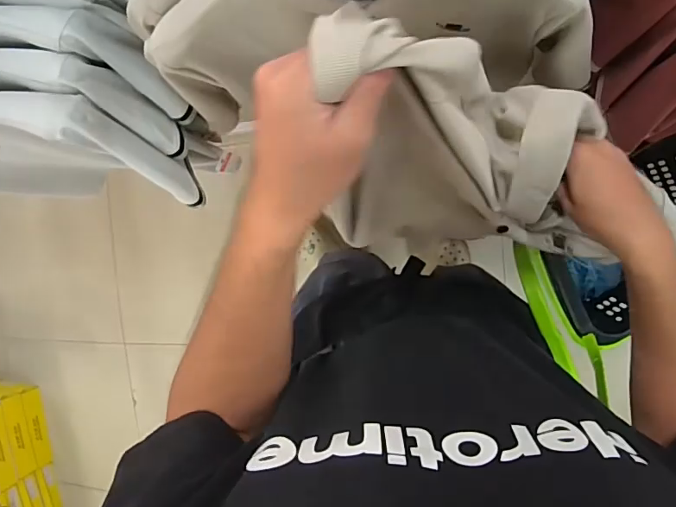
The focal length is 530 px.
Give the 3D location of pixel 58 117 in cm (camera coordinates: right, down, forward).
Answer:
(-29.8, -14.0, 49.3)

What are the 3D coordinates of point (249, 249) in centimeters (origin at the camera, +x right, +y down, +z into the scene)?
(-5.5, -0.2, 32.6)

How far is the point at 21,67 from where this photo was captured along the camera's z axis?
1.569ft

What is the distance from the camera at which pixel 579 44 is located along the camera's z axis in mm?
519

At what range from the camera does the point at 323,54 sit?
0.26 metres

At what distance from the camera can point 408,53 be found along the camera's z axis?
0.867ft

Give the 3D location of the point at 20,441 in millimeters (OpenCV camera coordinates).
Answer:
(-1129, 725, 1587)

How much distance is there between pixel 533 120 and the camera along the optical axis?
1.180 ft

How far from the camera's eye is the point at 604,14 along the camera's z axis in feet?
1.64

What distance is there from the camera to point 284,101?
269 mm

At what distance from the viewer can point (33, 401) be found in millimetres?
1711

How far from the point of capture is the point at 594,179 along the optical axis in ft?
1.34
